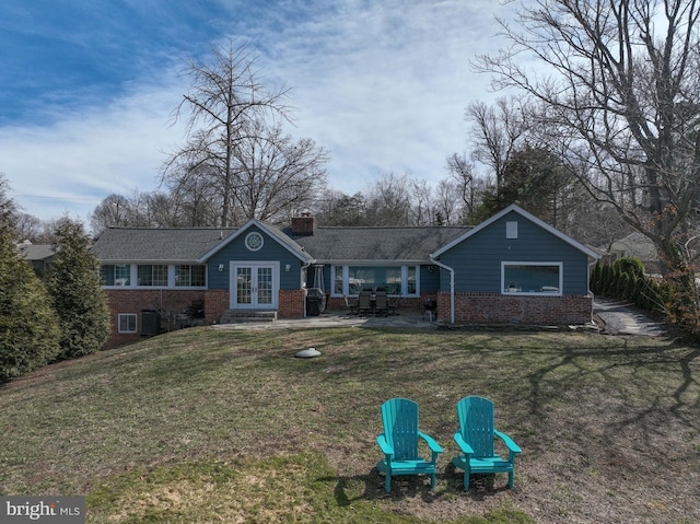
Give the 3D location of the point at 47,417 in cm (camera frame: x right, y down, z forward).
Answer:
(-512, 263, 759)

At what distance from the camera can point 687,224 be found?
51.2ft

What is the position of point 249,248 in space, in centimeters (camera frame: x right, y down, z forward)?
(-416, -55, 1862)

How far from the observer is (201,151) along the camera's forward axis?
29.6 metres

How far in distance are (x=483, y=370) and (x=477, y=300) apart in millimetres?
7046

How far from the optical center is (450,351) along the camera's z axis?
11750 mm

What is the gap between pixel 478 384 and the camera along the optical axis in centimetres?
888

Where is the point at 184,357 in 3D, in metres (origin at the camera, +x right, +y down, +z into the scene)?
(-4.37, 2.51, 11.83)

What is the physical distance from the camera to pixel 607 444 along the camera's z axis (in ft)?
20.7

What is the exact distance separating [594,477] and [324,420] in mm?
3713

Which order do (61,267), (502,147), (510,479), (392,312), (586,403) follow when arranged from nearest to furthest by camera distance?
(510,479)
(586,403)
(61,267)
(392,312)
(502,147)

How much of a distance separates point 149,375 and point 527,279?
42.6 feet

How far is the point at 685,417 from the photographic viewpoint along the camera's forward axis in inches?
291

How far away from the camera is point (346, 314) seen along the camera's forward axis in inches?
756

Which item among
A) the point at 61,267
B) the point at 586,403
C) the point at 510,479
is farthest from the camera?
the point at 61,267

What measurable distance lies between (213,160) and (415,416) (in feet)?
93.1

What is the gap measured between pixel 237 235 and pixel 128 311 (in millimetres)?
6227

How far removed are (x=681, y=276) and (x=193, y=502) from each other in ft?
48.7

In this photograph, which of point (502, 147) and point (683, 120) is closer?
point (683, 120)

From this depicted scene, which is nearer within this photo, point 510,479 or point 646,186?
point 510,479

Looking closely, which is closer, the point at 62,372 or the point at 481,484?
the point at 481,484

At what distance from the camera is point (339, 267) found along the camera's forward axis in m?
20.7

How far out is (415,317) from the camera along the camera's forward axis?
1811cm
